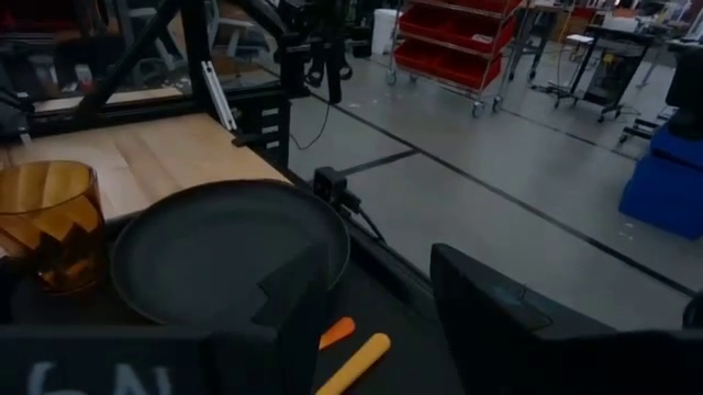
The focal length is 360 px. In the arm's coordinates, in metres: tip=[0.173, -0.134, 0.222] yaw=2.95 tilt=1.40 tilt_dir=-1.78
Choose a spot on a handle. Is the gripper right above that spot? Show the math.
Handle: at (377, 345)
Spot straight below the gripper: below the picture
Gap right in the picture ≈ 0.030 m
Gap up in the picture ≈ 0.140 m
Picture right, in the arm's axes = (cos(yaw), sin(yaw)) = (cos(2.95), sin(2.95)) = (-0.982, 0.190)
Picture up, in the arm's axes = (-sin(yaw), cos(yaw)) = (-0.190, -0.982)
Move = gap right × picture right + gap up × picture up = 0.030 × (-0.982, 0.190) + 0.140 × (-0.190, -0.982) = (-0.056, -0.132) m
Goal = tip + move = (0.173, -0.134) + (-0.056, -0.132) = (0.117, -0.266) m
Distance to move = √((-0.056)² + (-0.132)²) = 0.143 m
Lined up (within 0.02 m)? 0.143 ≥ 0.02, so no
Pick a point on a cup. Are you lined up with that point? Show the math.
Cup: at (52, 221)
Spot straight below the gripper: below the picture
Gap right in the picture ≈ -0.258 m
Gap up in the picture ≈ 0.165 m
Picture right, in the arm's axes = (cos(yaw), sin(yaw)) = (cos(2.95), sin(2.95)) = (-0.982, 0.190)
Picture up, in the arm's axes = (-sin(yaw), cos(yaw)) = (-0.190, -0.982)
Move = gap right × picture right + gap up × picture up = -0.258 × (-0.982, 0.190) + 0.165 × (-0.190, -0.982) = (0.222, -0.211) m
Goal = tip + move = (0.173, -0.134) + (0.222, -0.211) = (0.395, -0.345) m
Distance to move = √(0.222² + (-0.211)²) = 0.306 m
Lined up (within 0.02 m)? 0.306 ≥ 0.02, so no
